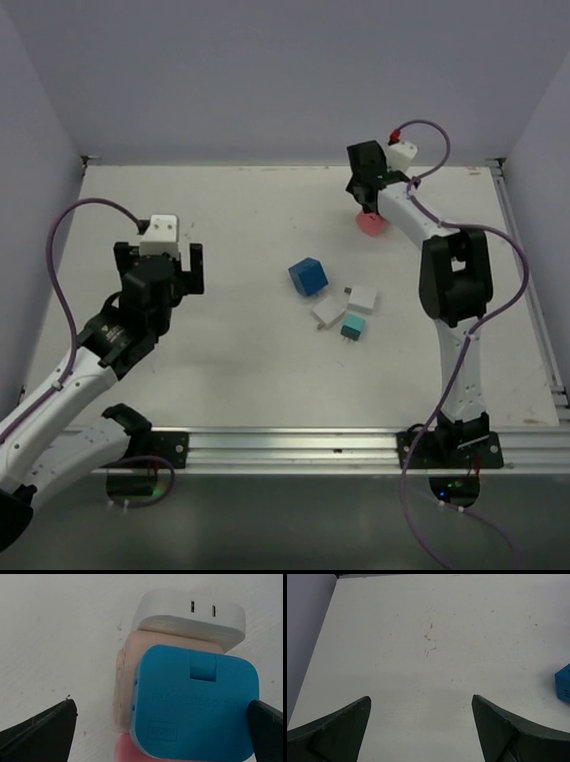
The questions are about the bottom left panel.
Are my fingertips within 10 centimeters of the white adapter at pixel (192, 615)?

Yep.

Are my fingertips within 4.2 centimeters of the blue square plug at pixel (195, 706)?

Yep.

